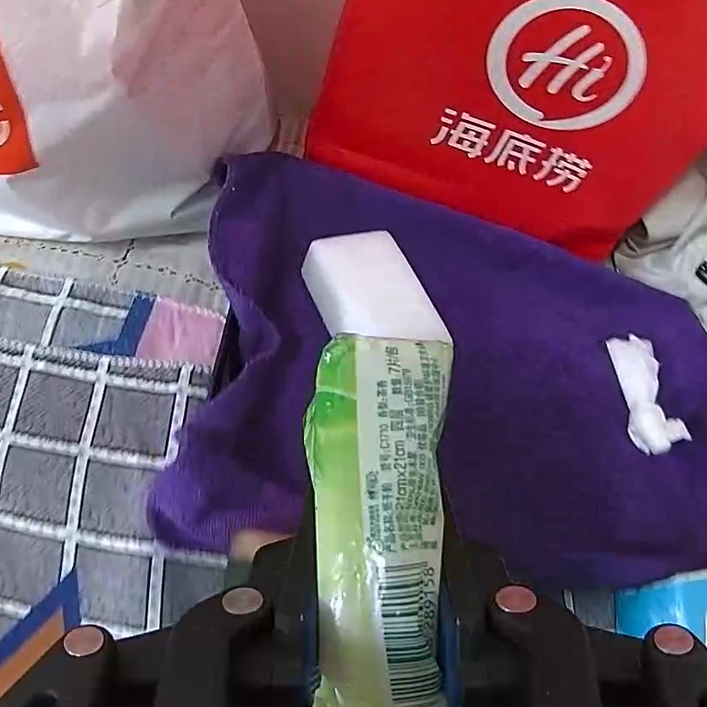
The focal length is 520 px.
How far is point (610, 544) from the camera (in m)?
0.273
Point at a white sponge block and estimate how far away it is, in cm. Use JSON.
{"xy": [362, 283], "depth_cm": 26.6}
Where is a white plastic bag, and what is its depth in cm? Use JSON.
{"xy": [56, 65], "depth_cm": 13.5}
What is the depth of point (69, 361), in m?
0.227
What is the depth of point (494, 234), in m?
0.318
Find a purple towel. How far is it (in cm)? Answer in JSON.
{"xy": [545, 477], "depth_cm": 28.3}
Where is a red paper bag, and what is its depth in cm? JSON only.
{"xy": [550, 30], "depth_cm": 20.4}
